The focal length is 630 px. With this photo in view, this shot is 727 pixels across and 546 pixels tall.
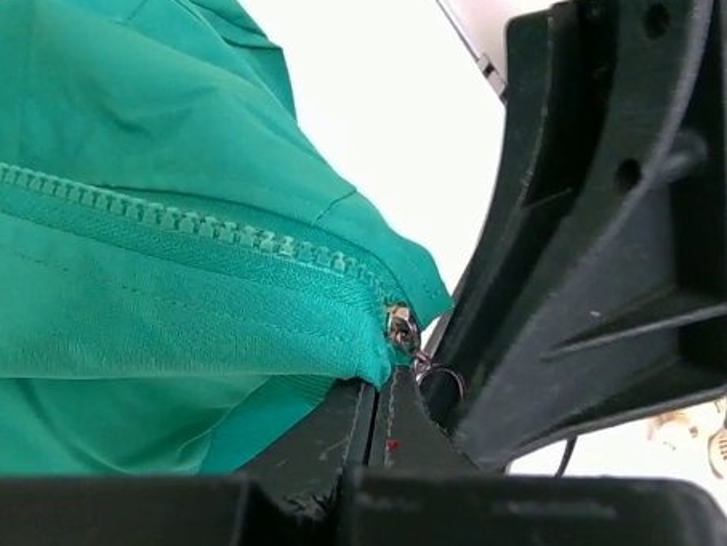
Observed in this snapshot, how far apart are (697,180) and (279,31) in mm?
352

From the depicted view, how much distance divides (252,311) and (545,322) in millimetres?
68

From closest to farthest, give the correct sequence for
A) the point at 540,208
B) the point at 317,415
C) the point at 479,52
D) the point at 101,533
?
the point at 101,533 → the point at 317,415 → the point at 540,208 → the point at 479,52

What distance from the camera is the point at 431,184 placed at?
508 mm

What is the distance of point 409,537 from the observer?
32 mm

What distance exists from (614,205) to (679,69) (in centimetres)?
3.1

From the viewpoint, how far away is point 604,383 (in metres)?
0.161

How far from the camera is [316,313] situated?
5.11 inches

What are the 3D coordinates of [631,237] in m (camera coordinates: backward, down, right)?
(-0.150, -0.009, 0.066)

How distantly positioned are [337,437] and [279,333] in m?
0.039

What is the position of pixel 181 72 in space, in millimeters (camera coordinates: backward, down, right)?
(-248, -76, -69)

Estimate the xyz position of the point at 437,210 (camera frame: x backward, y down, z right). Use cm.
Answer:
(-50.5, -5.0, 6.0)

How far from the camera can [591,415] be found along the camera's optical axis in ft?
0.519

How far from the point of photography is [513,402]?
0.150 metres

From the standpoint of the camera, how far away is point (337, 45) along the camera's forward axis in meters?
0.473

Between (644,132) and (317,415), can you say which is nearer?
(317,415)

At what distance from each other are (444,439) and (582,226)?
76mm

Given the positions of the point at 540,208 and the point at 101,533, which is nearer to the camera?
the point at 101,533

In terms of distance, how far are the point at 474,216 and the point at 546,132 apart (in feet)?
1.236

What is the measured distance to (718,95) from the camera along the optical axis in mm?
136

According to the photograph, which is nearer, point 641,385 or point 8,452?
point 641,385

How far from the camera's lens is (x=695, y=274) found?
0.509ft

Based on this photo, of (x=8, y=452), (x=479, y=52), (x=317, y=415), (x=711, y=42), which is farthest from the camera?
(x=479, y=52)
